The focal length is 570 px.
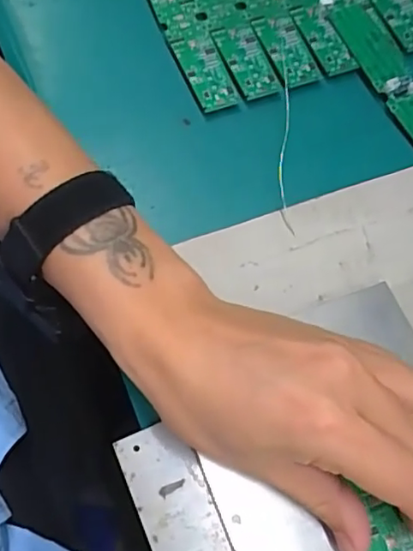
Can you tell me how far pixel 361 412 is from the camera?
22.1 cm

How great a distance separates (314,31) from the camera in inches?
15.12

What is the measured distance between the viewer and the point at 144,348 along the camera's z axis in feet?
0.798

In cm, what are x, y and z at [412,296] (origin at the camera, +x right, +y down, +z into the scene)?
(11.5, 1.2, 32.8)

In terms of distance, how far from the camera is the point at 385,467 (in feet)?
0.708

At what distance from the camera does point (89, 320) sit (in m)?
0.254

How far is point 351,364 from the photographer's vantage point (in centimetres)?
22.9

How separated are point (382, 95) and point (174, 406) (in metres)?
0.249

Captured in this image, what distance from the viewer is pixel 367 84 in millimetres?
377

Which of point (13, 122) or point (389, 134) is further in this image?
point (389, 134)

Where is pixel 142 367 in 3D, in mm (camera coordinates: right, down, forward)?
(-28, 40, 248)

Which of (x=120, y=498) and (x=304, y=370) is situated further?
(x=120, y=498)

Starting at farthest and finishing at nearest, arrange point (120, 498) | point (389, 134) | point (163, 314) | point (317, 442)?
point (120, 498) > point (389, 134) > point (163, 314) > point (317, 442)

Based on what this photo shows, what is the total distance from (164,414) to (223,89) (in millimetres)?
214

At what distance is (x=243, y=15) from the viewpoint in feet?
1.266

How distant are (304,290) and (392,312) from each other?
0.047 metres

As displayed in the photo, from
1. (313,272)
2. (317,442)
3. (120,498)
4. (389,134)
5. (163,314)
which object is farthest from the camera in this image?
(120,498)

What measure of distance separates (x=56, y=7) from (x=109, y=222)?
0.706 feet

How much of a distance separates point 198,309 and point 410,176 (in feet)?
0.588

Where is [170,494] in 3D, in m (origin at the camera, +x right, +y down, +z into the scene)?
(-0.018, 0.106, 0.279)

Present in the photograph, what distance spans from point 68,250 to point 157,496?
0.127 meters

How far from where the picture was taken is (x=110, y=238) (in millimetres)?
254

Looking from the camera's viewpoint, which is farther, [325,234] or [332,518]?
[325,234]
